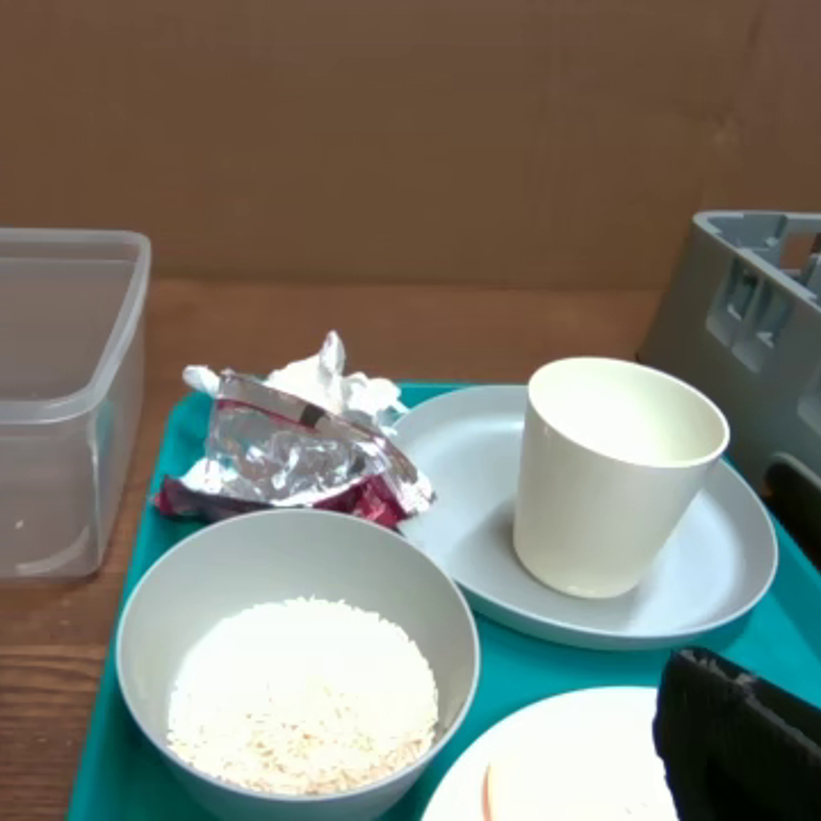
- If the grey bowl at <283, 555> must leave the photo by the nearest side, which way does it travel, right or left?
- Left.
- From the middle of the image, which direction, right or left, should a sideways sweep go so that it reaches the border having never met the grey plate at <712, 571>?
- Left.
- Someone sees this photo reflected in a mirror. Which half, left or right, should they look at to find the part of the grey bowl at <283, 555>?
- Right.
